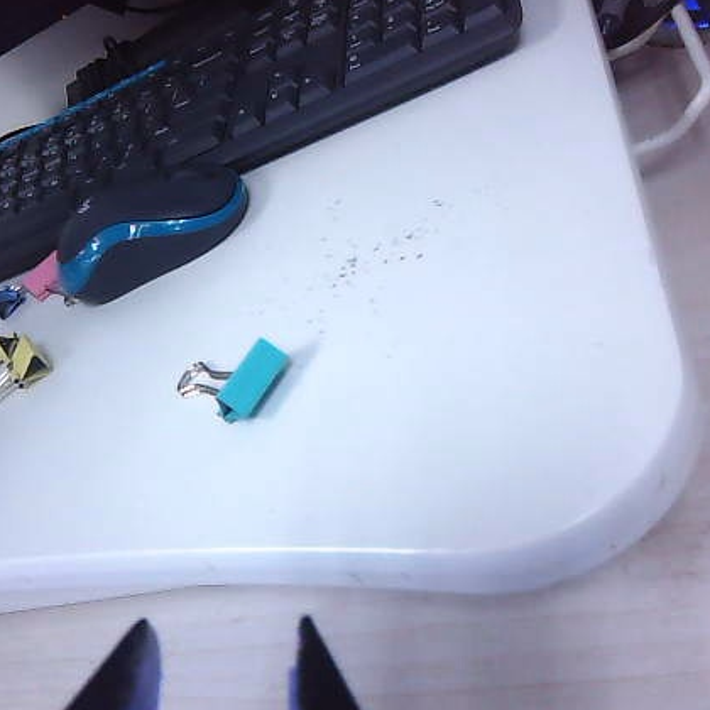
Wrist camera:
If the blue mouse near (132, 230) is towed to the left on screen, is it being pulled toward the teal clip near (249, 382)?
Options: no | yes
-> no
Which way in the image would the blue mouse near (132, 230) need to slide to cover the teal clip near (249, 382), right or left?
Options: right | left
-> right
